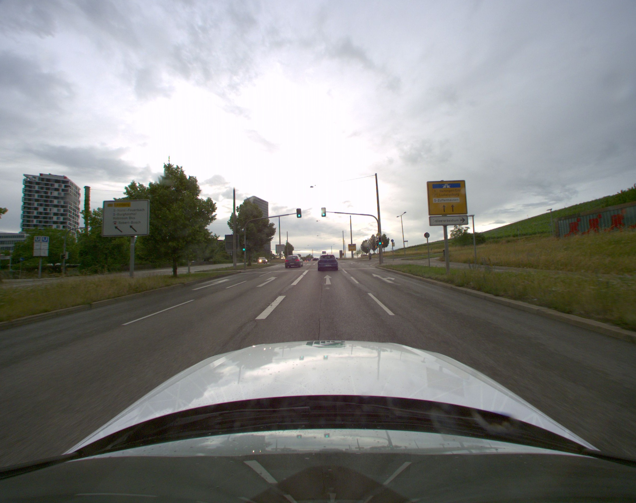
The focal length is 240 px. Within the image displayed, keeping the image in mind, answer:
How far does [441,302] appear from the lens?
6.84 meters

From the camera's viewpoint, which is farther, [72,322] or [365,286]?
[365,286]

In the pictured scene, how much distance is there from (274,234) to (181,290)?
79.6ft

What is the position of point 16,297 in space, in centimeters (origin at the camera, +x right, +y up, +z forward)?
(-932, -142, 724)

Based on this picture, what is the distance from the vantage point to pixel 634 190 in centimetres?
4113

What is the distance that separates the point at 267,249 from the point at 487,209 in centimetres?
3324

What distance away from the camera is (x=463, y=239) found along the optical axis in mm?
55672

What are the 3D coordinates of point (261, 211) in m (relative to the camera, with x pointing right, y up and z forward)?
(-9.13, 5.71, 35.63)

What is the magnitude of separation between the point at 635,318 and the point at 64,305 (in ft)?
47.2

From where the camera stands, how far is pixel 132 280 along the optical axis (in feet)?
37.1

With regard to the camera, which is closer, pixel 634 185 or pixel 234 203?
pixel 234 203

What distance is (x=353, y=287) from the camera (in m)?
10.2

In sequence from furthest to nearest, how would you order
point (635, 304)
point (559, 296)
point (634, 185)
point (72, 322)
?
point (634, 185) → point (72, 322) → point (559, 296) → point (635, 304)

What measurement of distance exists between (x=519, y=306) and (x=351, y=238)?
56968mm

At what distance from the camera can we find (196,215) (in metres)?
18.4

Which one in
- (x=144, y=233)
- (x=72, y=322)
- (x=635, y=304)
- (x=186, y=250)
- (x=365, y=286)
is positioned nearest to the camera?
(x=635, y=304)

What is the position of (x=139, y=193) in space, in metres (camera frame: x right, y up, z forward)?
(-12.31, 3.78, 16.04)

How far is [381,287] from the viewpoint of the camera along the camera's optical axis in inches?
394

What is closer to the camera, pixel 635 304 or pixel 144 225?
pixel 635 304

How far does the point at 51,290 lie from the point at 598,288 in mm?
16659

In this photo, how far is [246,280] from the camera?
1538 cm

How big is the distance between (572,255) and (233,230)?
34.6 metres

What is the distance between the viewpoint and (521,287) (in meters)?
6.91
